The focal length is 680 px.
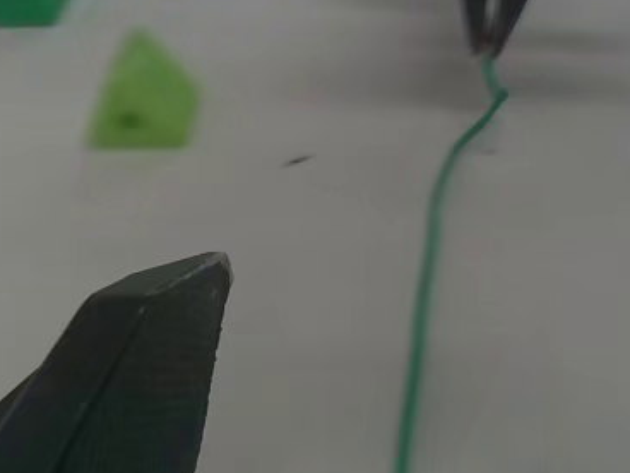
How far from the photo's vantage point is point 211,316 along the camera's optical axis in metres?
0.10

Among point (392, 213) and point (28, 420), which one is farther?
point (392, 213)

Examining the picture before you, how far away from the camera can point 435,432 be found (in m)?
0.15

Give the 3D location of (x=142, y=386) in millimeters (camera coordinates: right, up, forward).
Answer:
(-18, -16, 74)

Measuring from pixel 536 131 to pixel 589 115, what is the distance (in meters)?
0.02

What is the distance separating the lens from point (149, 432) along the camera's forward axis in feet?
0.25

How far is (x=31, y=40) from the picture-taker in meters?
0.28

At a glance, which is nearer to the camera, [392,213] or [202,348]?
[202,348]

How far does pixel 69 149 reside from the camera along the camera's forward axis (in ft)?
0.76

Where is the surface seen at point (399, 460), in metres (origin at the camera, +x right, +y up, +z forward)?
(0.019, -0.049, 0.149)

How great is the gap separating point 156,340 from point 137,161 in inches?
6.18

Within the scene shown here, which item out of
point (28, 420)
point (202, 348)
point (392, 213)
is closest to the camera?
point (28, 420)

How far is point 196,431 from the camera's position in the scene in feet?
0.30

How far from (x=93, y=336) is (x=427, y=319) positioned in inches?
4.48

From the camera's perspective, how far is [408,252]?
7.44 inches

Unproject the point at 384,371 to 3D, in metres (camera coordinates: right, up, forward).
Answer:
(0.017, -0.032, 0.164)

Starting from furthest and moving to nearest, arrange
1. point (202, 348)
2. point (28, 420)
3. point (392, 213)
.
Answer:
point (392, 213) → point (202, 348) → point (28, 420)

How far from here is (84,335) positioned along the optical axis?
0.07 metres

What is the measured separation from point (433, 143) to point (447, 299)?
2.43 inches

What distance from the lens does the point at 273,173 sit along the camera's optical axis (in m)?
0.22

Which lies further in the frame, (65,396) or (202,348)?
(202,348)

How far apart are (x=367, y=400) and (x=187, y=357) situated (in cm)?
8.0

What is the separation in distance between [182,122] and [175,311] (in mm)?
156
